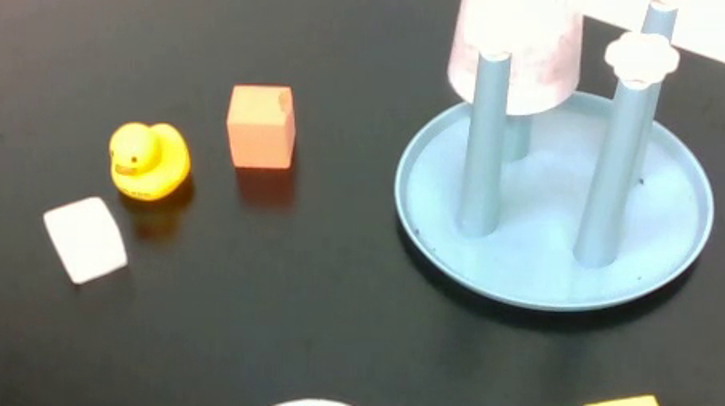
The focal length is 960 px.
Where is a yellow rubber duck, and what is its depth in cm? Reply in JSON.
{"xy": [151, 163], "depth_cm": 60.1}
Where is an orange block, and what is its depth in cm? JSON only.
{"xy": [261, 112], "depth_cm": 62.2}
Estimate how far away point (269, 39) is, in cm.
72.2
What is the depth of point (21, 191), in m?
0.614
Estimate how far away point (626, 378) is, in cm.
50.3
